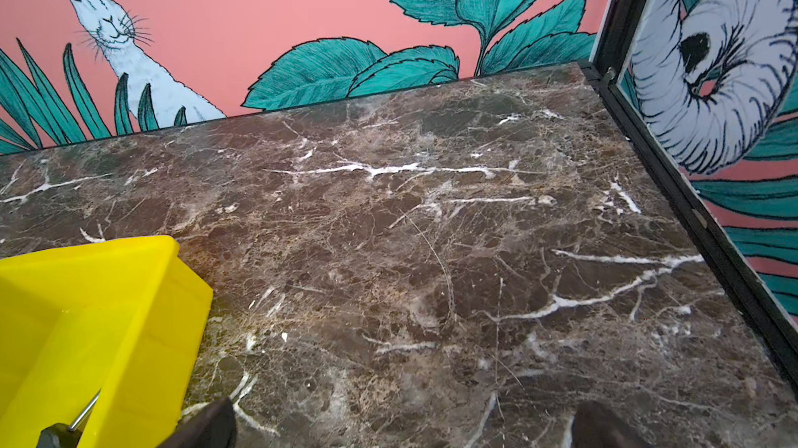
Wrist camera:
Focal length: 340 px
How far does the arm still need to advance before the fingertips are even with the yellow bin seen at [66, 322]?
The forward offset of the yellow bin from the gripper's fingertips along the tool axis is 181 millimeters.
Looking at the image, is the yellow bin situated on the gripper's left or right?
The side of the gripper that the yellow bin is on is the left.
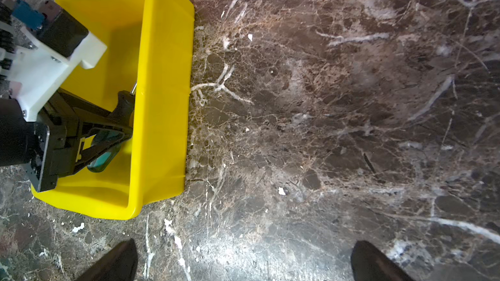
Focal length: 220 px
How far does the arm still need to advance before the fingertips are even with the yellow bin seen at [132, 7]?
The forward offset of the yellow bin from the gripper's fingertips along the tool axis is 242 millimeters.
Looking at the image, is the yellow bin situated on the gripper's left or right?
The side of the gripper that the yellow bin is on is the left.
